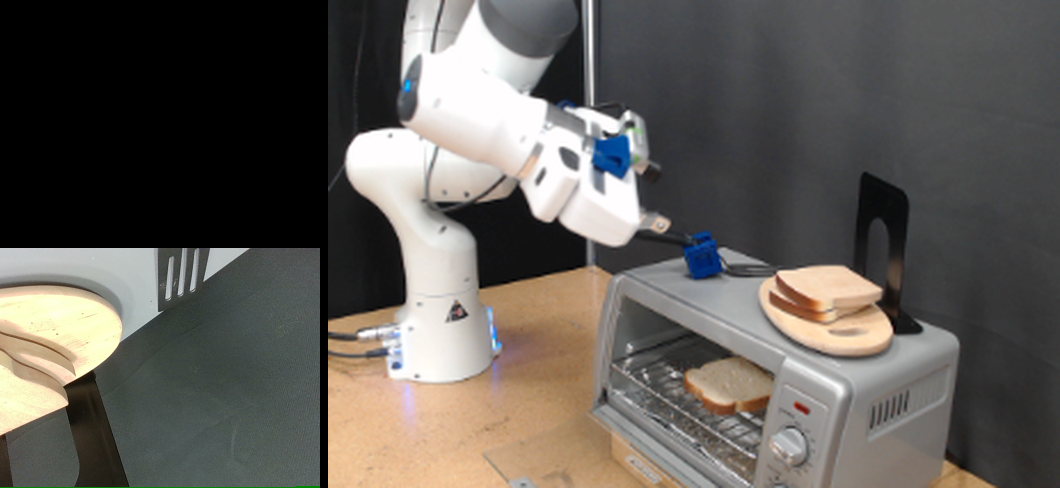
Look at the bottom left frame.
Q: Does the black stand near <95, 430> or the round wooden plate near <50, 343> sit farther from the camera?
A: the black stand
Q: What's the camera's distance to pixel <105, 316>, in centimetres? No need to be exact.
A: 23cm
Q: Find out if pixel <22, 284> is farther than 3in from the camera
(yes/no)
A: yes
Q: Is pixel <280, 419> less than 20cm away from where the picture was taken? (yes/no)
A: no
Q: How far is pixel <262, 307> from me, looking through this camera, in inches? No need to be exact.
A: 16in
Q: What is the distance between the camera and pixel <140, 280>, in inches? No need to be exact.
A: 9in
